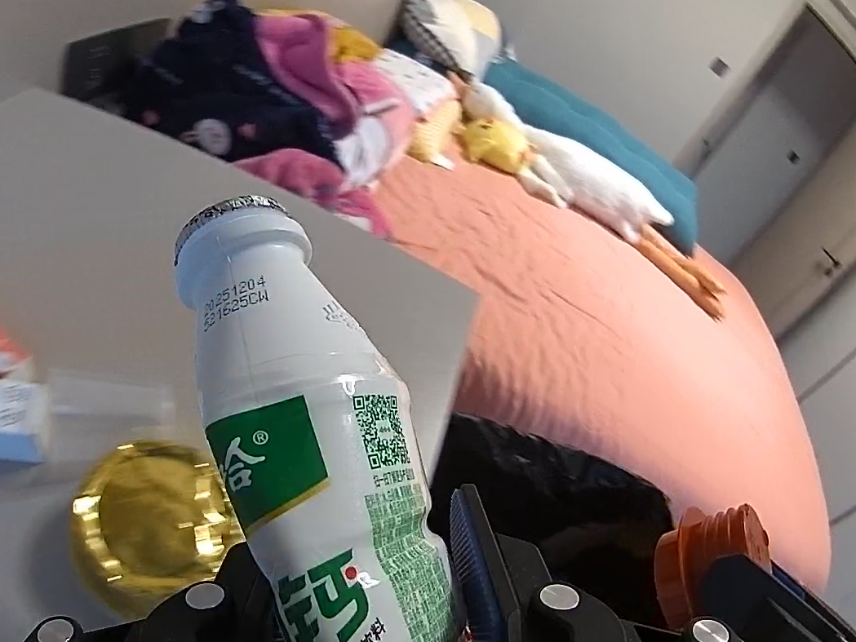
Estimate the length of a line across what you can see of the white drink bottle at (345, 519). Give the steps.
Physical span ≈ 3.2 cm
Edge pixels: (253, 554), (427, 489)
Apparent span = √((427 − 253)² + (554 − 489)²) = 186 px
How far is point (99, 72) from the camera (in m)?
0.411
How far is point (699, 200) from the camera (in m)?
3.157
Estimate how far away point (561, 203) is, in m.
1.321
